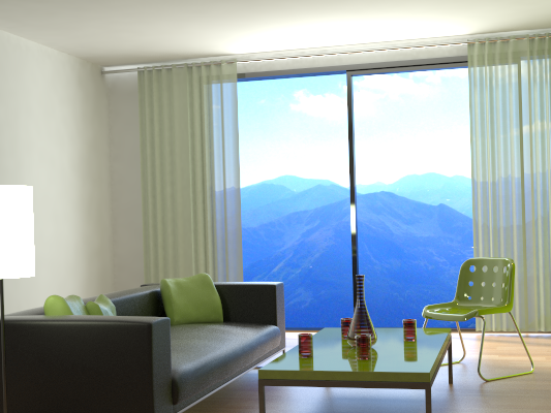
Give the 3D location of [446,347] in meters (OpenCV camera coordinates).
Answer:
(0.98, 0.81, 5.30)

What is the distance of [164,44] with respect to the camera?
8.06 meters

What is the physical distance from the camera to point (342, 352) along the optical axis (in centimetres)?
487

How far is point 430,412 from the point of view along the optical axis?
418 cm

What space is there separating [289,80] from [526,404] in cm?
1024

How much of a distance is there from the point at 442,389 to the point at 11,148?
3897 millimetres

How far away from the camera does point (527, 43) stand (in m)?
8.03

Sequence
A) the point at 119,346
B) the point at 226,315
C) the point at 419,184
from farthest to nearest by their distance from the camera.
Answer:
the point at 419,184 → the point at 226,315 → the point at 119,346

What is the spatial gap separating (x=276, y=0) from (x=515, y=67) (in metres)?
2.54

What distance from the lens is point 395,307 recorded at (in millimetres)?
14596

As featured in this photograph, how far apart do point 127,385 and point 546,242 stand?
4.97 m

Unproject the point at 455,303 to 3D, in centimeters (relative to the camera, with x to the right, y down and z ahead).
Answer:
(125, 67, 644)

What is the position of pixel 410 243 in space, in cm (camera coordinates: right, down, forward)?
(213, 58, 1457)

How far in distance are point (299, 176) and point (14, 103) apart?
782 centimetres

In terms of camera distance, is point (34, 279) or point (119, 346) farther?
point (34, 279)

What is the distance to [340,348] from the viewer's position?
5026 millimetres

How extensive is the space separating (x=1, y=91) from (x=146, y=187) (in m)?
2.11

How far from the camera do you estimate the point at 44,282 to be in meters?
7.73

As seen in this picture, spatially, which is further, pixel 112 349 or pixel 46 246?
pixel 46 246

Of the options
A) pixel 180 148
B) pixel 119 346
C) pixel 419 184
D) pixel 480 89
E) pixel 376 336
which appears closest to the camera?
pixel 119 346

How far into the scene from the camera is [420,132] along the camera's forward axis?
1455 cm

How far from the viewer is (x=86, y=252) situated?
28.0 feet
